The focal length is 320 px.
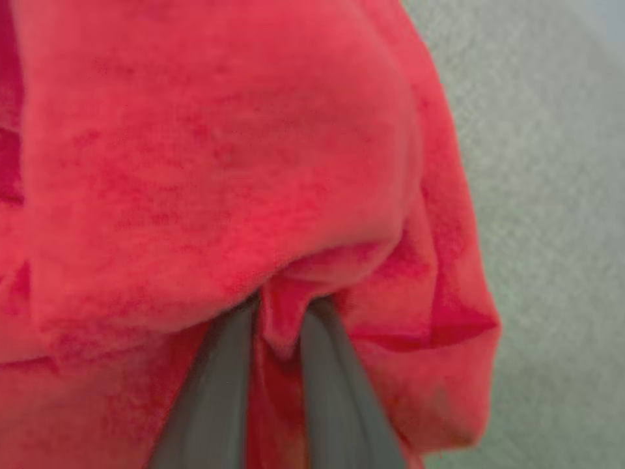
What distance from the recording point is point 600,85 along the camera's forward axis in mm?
136

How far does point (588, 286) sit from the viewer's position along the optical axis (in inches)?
4.92

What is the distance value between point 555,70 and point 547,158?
0.036 meters

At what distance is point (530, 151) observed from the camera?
118 mm

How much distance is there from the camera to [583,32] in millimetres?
136

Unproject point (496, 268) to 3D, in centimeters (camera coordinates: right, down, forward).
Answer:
(6.0, 1.1, 11.1)

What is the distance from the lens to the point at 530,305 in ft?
0.379

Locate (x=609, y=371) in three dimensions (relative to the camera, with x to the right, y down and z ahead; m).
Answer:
(0.111, 0.051, 0.128)

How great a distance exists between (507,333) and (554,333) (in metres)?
0.021

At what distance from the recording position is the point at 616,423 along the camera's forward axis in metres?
0.129

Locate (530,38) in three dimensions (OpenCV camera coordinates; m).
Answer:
(0.080, -0.072, 0.123)

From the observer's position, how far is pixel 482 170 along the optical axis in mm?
110

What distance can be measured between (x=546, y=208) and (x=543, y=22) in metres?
0.073

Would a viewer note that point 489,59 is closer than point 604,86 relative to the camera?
Yes

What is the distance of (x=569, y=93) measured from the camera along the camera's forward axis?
0.419ft

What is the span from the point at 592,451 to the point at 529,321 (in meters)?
0.061

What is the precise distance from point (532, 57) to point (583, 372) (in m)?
0.116

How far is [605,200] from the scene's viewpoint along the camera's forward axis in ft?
0.427

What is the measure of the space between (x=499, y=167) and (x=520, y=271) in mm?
36
